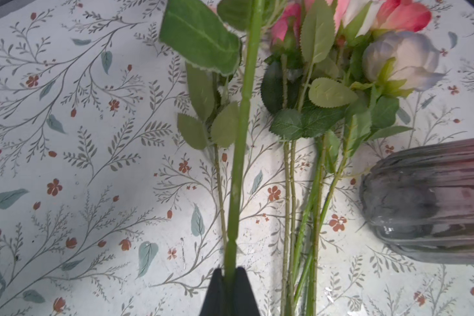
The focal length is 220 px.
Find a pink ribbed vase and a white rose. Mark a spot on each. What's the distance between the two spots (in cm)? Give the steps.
Pink ribbed vase: at (451, 197), depth ≈ 15.3 cm
White rose: at (410, 47), depth ≈ 22.9 cm
Offset in the image plane ≈ 13.9 cm
Depth offset = 22.9 - 15.3 = 7.6 cm
Total distance = √(offset in the image plane² + depth offset²) = √(13.9² + 7.6²) = 15.8 cm
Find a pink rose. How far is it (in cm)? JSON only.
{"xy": [401, 14], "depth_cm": 25.1}
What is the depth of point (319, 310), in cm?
22.0
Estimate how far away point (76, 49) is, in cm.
28.3
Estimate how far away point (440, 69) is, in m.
0.30
